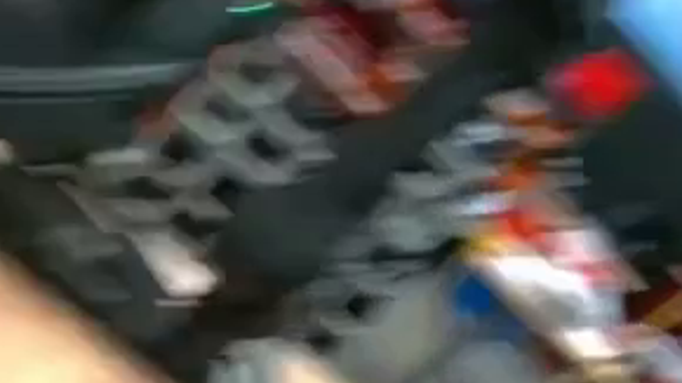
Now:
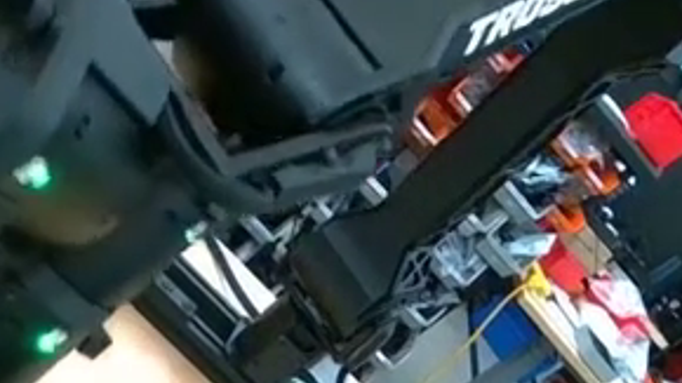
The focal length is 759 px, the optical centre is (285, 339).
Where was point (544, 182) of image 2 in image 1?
[494, 140]
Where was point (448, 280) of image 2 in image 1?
[397, 250]
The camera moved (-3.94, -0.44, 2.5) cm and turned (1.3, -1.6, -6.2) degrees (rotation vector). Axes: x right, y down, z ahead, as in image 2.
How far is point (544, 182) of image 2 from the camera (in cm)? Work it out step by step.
In image 1: (494, 140)
Lens distortion: small
Without the rotation = (494, 140) rotated by (-1.3, 1.6, 6.2) degrees = (535, 182)
Shift in x = 535 − 544 = -9 px, too small to triangulate
Depth ≈ 196.9 cm
